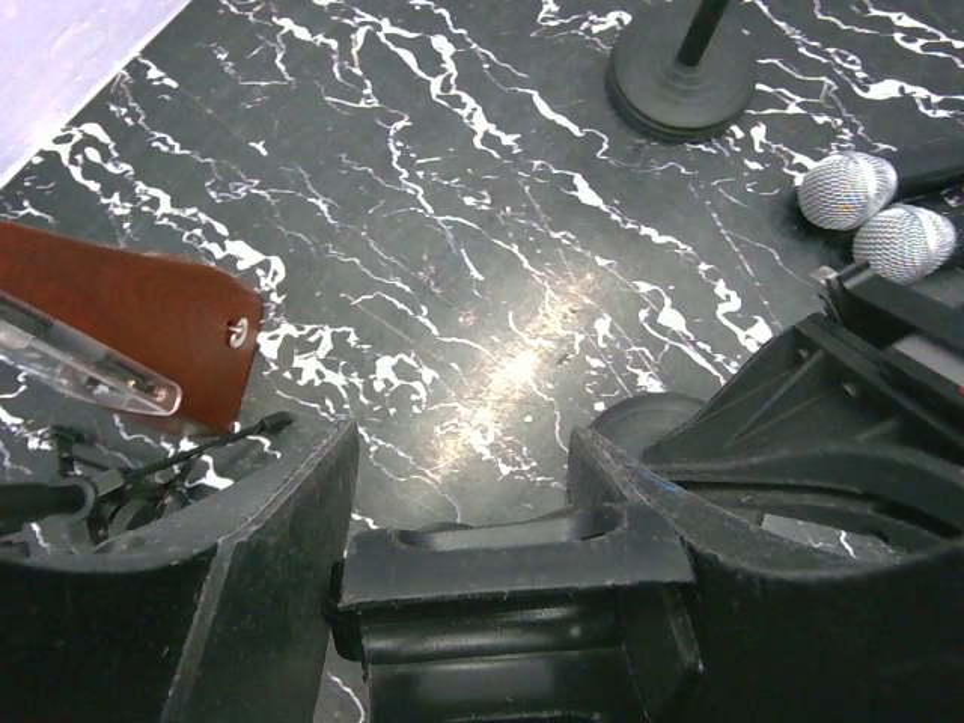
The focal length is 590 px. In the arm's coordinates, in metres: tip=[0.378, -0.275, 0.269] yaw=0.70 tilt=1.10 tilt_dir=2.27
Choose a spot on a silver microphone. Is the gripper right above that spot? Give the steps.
Silver microphone: at (906, 241)
Where the gripper would land: (470, 477)
Error right in the image ≈ 0.276 m
Error up in the image ≈ 0.145 m
Image right, in the arm's axes = (cos(yaw), sin(yaw)) = (cos(0.70), sin(0.70)) = (0.765, 0.644)
Image up, in the arm's axes = (-sin(yaw), cos(yaw)) = (-0.644, 0.765)
Move = error right · image right + error up · image up = 0.276 · (0.765, 0.644) + 0.145 · (-0.644, 0.765) = (0.118, 0.289) m
Goal = tip + move = (0.378, -0.275) + (0.118, 0.289) = (0.496, 0.014) m
Distance to move = √(0.118² + 0.289²) = 0.312 m
Lined up (within 0.02 m)? 0.312 ≥ 0.02, so no
